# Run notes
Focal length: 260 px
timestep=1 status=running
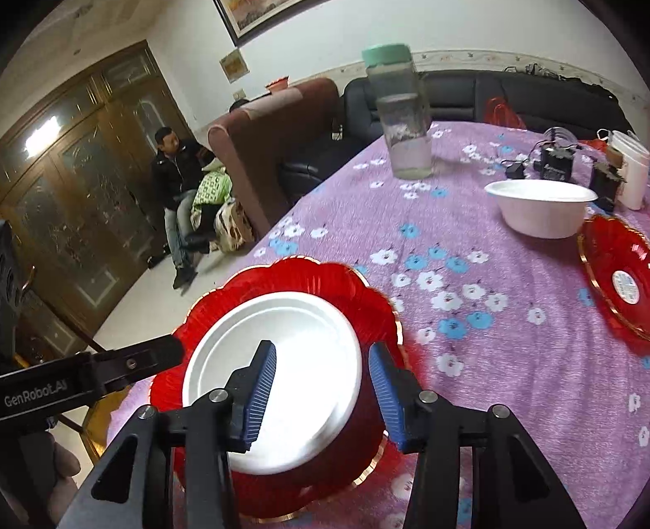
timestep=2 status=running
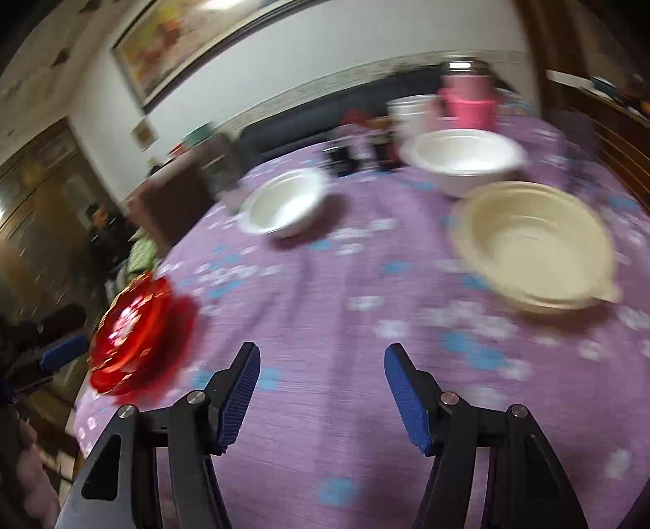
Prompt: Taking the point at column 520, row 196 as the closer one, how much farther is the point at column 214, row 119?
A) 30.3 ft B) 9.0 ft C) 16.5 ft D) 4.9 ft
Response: D

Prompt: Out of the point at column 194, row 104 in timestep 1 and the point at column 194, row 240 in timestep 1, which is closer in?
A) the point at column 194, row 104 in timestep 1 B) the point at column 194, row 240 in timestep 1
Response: B

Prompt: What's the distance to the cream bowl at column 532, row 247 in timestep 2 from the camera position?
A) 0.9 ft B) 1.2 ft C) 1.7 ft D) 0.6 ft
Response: D

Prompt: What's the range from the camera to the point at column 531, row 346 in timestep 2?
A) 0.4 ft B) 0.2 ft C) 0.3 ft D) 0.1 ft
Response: A

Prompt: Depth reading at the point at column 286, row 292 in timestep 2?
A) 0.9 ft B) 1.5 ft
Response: A

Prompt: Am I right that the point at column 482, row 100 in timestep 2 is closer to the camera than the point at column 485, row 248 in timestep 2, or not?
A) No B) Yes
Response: A

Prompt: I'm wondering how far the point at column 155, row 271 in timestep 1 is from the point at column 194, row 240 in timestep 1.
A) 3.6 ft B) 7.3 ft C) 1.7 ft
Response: A

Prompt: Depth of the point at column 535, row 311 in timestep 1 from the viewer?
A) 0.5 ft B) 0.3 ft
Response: A

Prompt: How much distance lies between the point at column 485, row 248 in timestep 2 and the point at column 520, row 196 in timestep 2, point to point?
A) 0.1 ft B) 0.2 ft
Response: B

